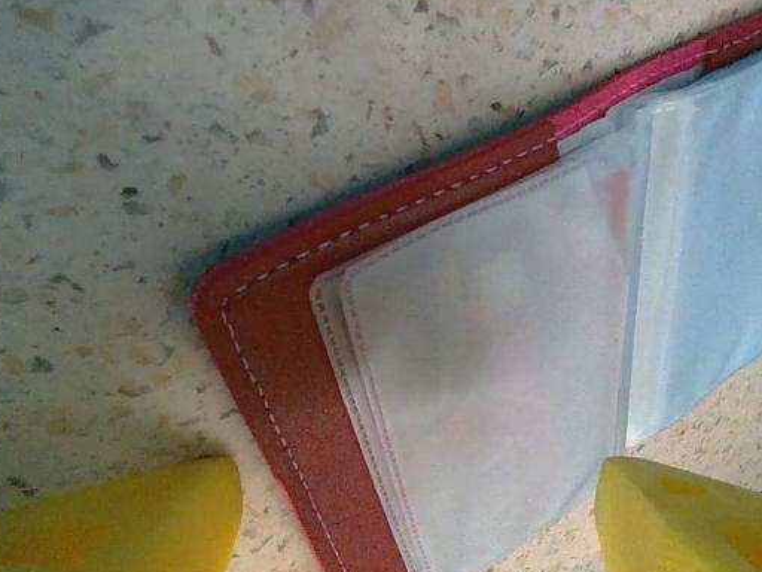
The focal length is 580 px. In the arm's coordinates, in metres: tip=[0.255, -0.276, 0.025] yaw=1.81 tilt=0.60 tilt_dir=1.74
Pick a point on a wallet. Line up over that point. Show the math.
Wallet: at (497, 347)
Where the gripper would land: (390, 457)
Gap right in the picture ≈ 0.021 m
Gap up in the picture ≈ 0.015 m
Picture right, in the arm's axes = (cos(yaw), sin(yaw)) = (cos(1.81), sin(1.81)) = (-0.237, 0.972)
Picture up, in the arm's axes = (-sin(yaw), cos(yaw)) = (-0.972, -0.237)
Move = gap right × picture right + gap up × picture up = 0.021 × (-0.237, 0.972) + 0.015 × (-0.972, -0.237) = (-0.020, 0.017) m
Goal = tip + move = (0.255, -0.276) + (-0.020, 0.017) = (0.235, -0.259) m
Distance to move = √((-0.020)² + 0.017²) = 0.026 m
Lined up before moving (within 0.02 m)? 0.026 ≥ 0.02, so no
